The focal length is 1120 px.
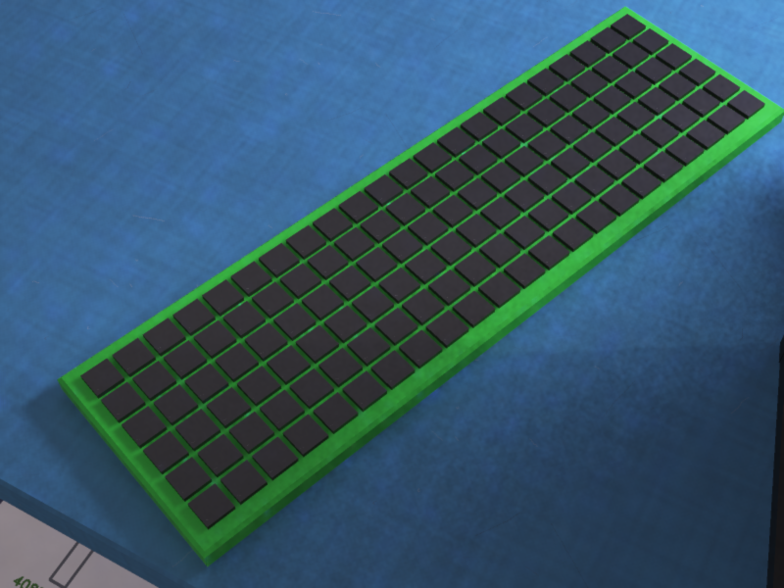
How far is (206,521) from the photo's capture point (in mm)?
523

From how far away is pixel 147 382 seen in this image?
568 millimetres

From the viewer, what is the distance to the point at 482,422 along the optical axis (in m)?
0.57

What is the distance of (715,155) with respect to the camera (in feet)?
2.16

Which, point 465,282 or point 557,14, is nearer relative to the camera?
point 465,282

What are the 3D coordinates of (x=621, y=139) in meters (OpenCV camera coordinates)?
(0.136, -0.091, 0.663)

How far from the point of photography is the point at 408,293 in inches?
23.56

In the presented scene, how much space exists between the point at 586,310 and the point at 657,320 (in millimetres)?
38

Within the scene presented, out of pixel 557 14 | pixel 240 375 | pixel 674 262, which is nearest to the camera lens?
pixel 240 375

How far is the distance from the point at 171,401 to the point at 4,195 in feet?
0.64

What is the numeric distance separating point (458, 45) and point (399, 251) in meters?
0.19

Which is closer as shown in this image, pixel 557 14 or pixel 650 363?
pixel 650 363

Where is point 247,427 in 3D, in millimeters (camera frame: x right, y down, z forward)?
(-71, 66, 552)

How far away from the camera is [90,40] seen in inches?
29.36

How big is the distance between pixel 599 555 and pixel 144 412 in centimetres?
23.2

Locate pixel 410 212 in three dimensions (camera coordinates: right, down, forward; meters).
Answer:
(0.010, -0.046, 0.632)

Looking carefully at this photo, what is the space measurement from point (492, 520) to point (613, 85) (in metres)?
0.30

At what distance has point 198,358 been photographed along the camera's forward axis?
576 mm

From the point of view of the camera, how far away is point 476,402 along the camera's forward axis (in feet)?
1.90

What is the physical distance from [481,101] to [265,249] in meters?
0.17

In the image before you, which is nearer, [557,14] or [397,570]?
[397,570]

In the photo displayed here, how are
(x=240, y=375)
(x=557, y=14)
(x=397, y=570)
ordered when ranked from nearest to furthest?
(x=397, y=570) → (x=240, y=375) → (x=557, y=14)

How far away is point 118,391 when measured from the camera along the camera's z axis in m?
0.56
